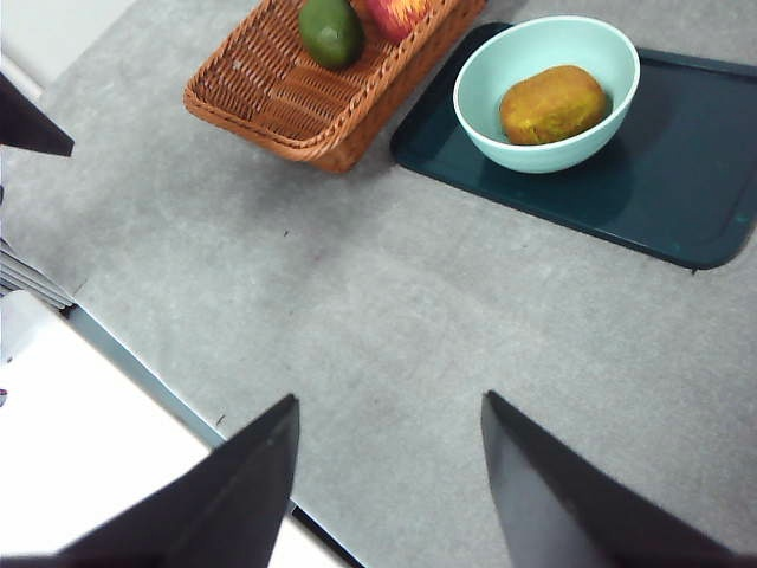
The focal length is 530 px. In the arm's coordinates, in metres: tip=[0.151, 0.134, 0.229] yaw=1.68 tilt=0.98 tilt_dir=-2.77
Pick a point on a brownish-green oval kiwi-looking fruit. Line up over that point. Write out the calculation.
Brownish-green oval kiwi-looking fruit: at (552, 105)
Going straight down, the gripper lands at: (525, 531)
Error right in the picture ≈ 0.059 m
Error up in the picture ≈ 0.253 m
Picture right, in the arm's axes = (cos(yaw), sin(yaw)) = (cos(1.68), sin(1.68)) = (-0.109, 0.994)
Picture up, in the arm's axes = (-sin(yaw), cos(yaw)) = (-0.994, -0.109)
Move = error right × picture right + error up × picture up = 0.059 × (-0.109, 0.994) + 0.253 × (-0.994, -0.109) = (-0.258, 0.031) m
Goal = tip + move = (0.151, 0.134) + (-0.258, 0.031) = (-0.107, 0.165) m
Distance to move = √((-0.258)² + 0.031²) = 0.260 m
Lined up before moving (within 0.02 m)? 0.260 ≥ 0.02, so no
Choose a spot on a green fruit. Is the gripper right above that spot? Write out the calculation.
Green fruit: at (332, 31)
Going straight down, the gripper lands at: (525, 531)
Error right in the picture ≈ -0.105 m
Error up in the picture ≈ 0.398 m
Picture right, in the arm's axes = (cos(yaw), sin(yaw)) = (cos(1.68), sin(1.68)) = (-0.109, 0.994)
Picture up, in the arm's axes = (-sin(yaw), cos(yaw)) = (-0.994, -0.109)
Move = error right × picture right + error up × picture up = -0.105 × (-0.109, 0.994) + 0.398 × (-0.994, -0.109) = (-0.384, -0.148) m
Goal = tip + move = (0.151, 0.134) + (-0.384, -0.148) = (-0.233, -0.014) m
Distance to move = √((-0.384)² + (-0.148)²) = 0.412 m
Lined up (within 0.02 m)? 0.412 ≥ 0.02, so no
